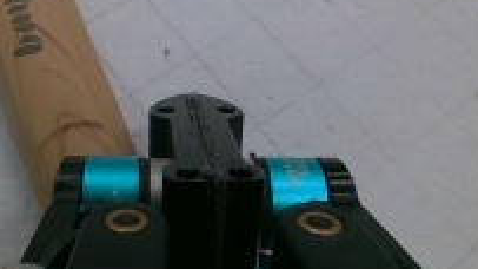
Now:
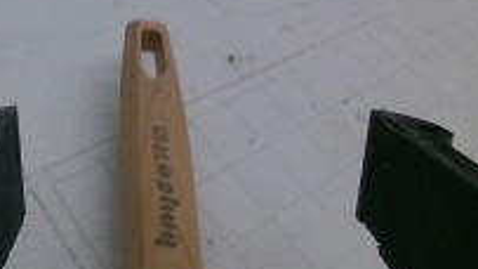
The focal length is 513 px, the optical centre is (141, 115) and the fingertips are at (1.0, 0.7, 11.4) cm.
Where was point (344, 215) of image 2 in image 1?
[360, 9]
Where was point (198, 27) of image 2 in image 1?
out of view
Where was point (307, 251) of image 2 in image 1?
[301, 55]
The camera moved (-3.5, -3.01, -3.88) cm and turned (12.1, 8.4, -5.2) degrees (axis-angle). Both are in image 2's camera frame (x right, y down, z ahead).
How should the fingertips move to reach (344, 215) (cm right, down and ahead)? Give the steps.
Same point in image 1: (360, 9)
Lens distortion: small
Without the rotation = (360, 9) rotated by (-12.1, -8.4, 5.2) degrees = (276, 137)
Disparity in y = 137 - 215 = -78 px
Pixels from centre = 137 - 115 = 22 px
Depth = (focal length · move down - pixels from centre · move ahead) / disparity = (513 · (-3.01) - 22 · (-3.88)) / (-78) = (-1544.13 - (-85.36)) / (-78) = -1458.77 / (-78) = 18.7 cm
Right of the camera = (x - centre x) · depth / focal length = (344 - 141) · 18.7 / 513 = 7.4 cm
Down from the camera = (y - centre y) · depth / focal length = (215 - 115) · 18.7 / 513 = 3.6 cm
Offset = (right, down, depth) - fingertips = (7.4, 3.6, 18.7) - (1.0, 0.7, 11.4) = (6.4, 2.9, 7.3) cm
Between the fingers? no
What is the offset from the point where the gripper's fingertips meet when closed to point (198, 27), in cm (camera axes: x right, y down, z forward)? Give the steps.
Same point in image 1: out of view, so can't triangulate
Estimated depth ≈ 23.7 cm
Right of the camera = (x - centre x) · depth / focal length = (198 - 141) · 23.7 / 513 = 2.6 cm
Down from the camera = (y - centre y) · depth / focal length = (27 - 115) · 23.7 / 513 = -4.1 cm
Offset = (right, down, depth) - fingertips = (2.6, -4.1, 23.7) - (1.0, 0.7, 11.4) = (1.6, -4.8, 12.3) cm
Between the fingers? no
